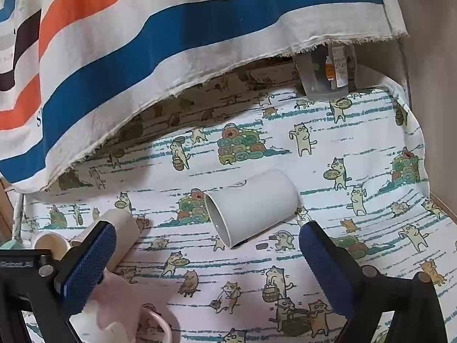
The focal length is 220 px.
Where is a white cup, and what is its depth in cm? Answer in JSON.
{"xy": [250, 211], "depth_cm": 26.3}
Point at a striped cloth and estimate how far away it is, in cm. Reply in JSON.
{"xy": [172, 21], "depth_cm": 23.9}
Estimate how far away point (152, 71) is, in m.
0.292
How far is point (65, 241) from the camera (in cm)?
32.7
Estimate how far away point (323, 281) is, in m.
0.077
